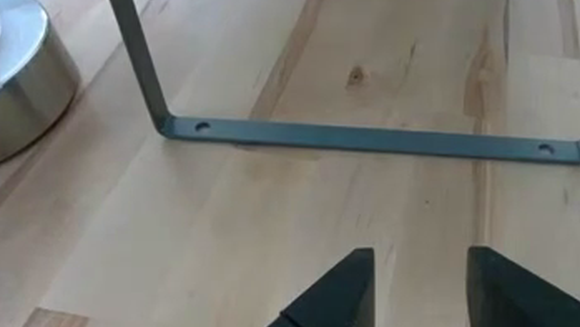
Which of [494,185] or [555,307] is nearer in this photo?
[555,307]

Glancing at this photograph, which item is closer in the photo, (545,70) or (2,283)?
(2,283)

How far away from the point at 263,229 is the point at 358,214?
1.64 inches

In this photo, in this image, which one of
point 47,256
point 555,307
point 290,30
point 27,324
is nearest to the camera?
point 555,307

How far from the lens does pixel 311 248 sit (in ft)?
0.75

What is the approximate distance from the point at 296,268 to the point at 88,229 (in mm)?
93

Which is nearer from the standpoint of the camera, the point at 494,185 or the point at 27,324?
the point at 27,324

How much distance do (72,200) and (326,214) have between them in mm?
115

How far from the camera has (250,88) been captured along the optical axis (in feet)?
0.99

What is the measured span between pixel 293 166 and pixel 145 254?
0.08m

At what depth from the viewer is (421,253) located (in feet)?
0.72

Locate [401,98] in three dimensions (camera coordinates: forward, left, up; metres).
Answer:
(0.287, -0.061, 0.035)

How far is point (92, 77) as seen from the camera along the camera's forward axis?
1.055 ft

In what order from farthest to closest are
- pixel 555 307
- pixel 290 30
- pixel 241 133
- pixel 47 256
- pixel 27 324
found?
pixel 290 30 → pixel 241 133 → pixel 47 256 → pixel 27 324 → pixel 555 307

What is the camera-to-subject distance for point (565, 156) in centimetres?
24.4

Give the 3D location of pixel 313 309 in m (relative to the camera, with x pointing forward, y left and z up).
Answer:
(0.076, -0.004, -0.021)

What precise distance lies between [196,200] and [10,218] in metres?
0.08

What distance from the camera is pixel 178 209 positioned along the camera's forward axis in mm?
249

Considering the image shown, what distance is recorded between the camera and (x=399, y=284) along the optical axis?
21.1cm

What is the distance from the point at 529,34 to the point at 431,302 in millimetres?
201

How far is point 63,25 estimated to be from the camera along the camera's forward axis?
0.36m

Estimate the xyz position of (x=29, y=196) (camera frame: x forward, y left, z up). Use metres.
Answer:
(0.263, 0.116, -0.015)

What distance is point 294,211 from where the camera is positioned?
242mm
